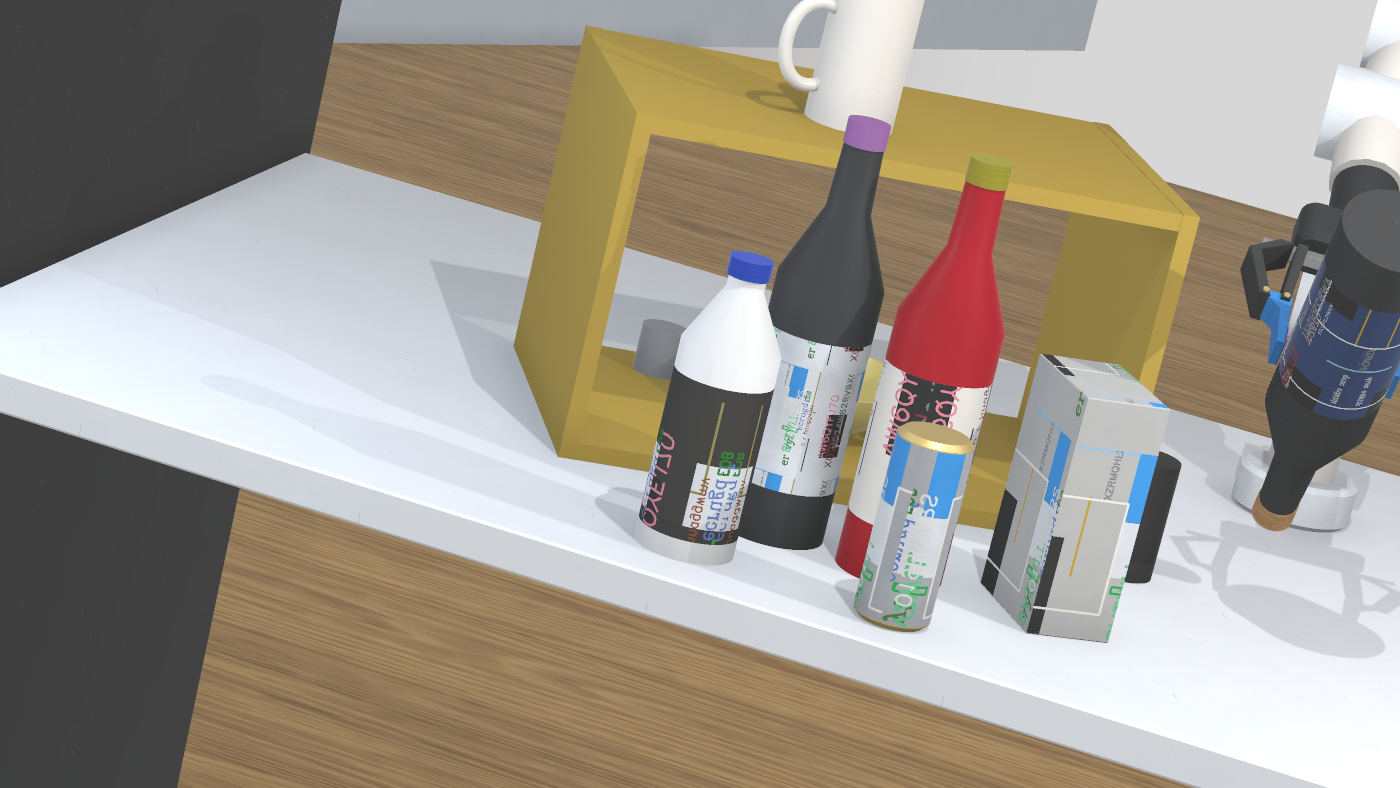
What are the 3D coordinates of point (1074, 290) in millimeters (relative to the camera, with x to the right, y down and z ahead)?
(288, -80, 3419)

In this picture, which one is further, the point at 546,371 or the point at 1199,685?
the point at 546,371

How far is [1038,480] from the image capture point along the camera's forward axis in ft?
9.99

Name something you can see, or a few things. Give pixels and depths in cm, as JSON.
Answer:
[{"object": "box", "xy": [1074, 498], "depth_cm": 300.8}, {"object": "mug", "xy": [854, 58], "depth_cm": 319.0}]

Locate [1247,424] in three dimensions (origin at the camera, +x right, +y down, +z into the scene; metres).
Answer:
(0.767, 0.043, 6.227)

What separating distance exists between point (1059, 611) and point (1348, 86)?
47.4cm

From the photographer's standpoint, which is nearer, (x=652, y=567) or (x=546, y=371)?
(x=652, y=567)

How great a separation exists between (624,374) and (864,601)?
17.97 inches

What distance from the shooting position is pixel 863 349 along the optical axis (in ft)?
10.06

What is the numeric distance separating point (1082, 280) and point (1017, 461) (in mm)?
354

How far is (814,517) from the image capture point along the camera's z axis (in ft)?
10.15

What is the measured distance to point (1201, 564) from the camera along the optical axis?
328.4cm

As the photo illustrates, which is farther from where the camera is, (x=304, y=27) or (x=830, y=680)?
(x=830, y=680)

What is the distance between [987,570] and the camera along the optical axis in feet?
10.20

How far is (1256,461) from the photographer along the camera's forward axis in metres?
3.46

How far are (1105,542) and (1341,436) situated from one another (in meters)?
0.18

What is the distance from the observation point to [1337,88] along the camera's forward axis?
3.22 m

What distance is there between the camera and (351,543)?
15.956ft
